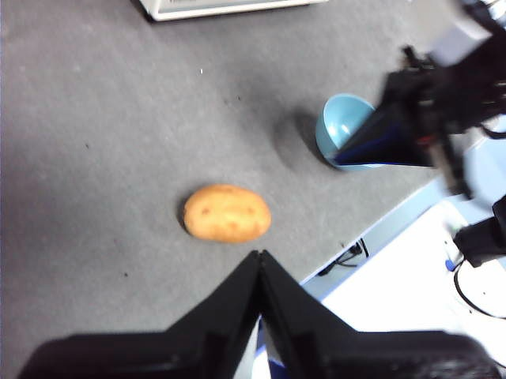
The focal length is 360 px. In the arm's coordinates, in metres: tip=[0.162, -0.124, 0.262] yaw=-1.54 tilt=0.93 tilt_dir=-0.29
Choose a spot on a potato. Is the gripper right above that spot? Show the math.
Potato: pixel (222, 212)
Spot straight below the gripper: (152, 347)
Gap right in the image ≈ 0.049 m
Gap up in the image ≈ 0.130 m
Image right, in the arm's axes = (cos(yaw), sin(yaw)) = (cos(-1.54), sin(-1.54)) = (0.031, -1.000)
Image up, in the arm's axes = (-sin(yaw), cos(yaw)) = (1.000, 0.031)
Move = gap right × image right + gap up × image up = 0.049 × (0.031, -1.000) + 0.130 × (1.000, 0.031) = (0.132, -0.045) m
New position = tip + move = (0.162, -0.124) + (0.132, -0.045) = (0.294, -0.169) m
Distance to move = √(0.132² + (-0.045)²) = 0.139 m
Lined up (within 0.02 m)? 0.139 ≥ 0.02, so no
